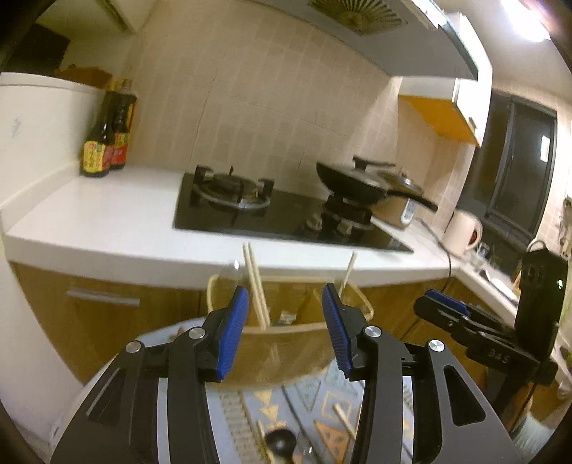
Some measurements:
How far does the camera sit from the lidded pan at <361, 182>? 614 millimetres
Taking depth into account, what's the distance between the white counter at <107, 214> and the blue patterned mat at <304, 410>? 445 millimetres
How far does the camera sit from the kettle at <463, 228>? 852 millimetres
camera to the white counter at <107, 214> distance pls 295 millimetres
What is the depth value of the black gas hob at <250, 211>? 518 millimetres
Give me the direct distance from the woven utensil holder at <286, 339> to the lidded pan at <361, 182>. 542 millimetres
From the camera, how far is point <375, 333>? 74 millimetres
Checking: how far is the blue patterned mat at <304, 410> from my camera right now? 230 millimetres
